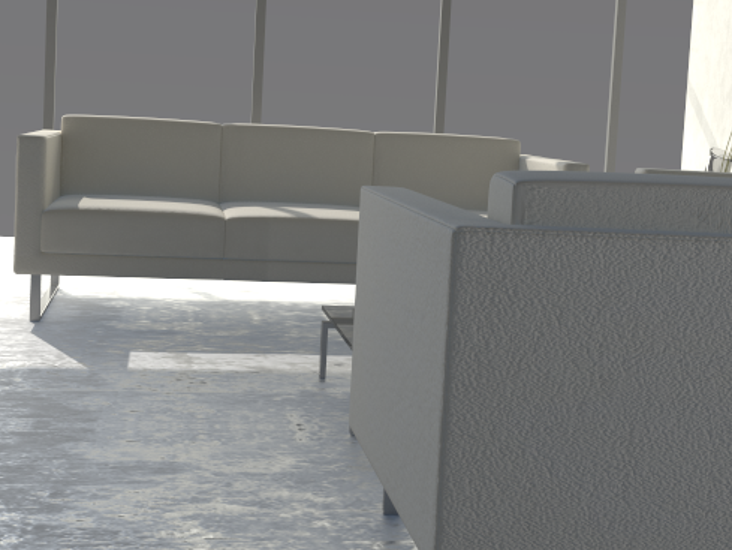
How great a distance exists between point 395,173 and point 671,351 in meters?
3.40

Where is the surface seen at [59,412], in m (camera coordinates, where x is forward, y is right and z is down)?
(3.09, -0.70, 0.31)

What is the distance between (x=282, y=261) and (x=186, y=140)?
2.49 feet

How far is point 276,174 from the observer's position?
4.93 meters

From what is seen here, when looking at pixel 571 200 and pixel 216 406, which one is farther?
pixel 216 406

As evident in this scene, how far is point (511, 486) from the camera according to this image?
163 centimetres

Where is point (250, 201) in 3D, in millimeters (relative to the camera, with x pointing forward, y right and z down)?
(4939, -425, -272)

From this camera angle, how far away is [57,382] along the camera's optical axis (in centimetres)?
341

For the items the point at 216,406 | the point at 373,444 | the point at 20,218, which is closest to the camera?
the point at 373,444

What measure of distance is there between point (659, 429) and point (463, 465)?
25 cm

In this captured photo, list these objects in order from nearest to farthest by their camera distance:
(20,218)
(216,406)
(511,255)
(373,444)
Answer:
(511,255) → (373,444) → (216,406) → (20,218)

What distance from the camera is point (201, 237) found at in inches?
170

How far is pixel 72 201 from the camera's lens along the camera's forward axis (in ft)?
14.5

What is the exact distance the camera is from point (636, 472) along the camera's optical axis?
1654 mm

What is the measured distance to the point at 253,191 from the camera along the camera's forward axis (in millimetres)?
4934

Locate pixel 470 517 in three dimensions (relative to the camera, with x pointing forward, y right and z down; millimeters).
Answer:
(1629, 129, 297)

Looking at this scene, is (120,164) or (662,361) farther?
(120,164)

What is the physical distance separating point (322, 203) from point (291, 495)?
2554mm

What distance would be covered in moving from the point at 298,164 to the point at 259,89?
1975 mm

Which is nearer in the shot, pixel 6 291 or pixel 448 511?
pixel 448 511

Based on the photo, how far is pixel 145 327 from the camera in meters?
4.29

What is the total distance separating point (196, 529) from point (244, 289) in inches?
119

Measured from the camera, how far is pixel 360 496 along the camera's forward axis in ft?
8.29
